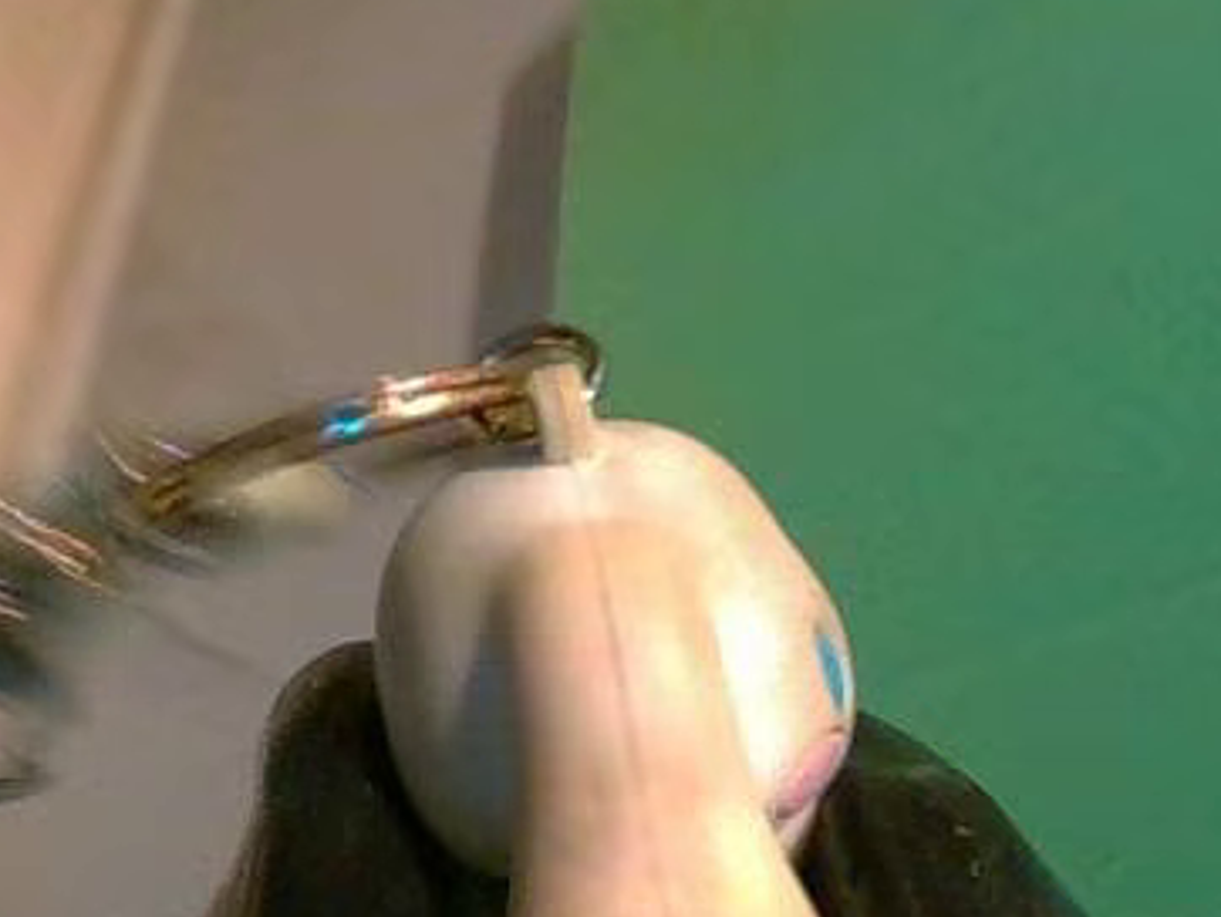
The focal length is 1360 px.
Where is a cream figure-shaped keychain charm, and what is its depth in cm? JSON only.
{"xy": [632, 770], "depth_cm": 6.5}
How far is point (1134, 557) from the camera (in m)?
0.223
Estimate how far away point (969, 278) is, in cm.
27.7
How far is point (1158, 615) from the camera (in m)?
0.216
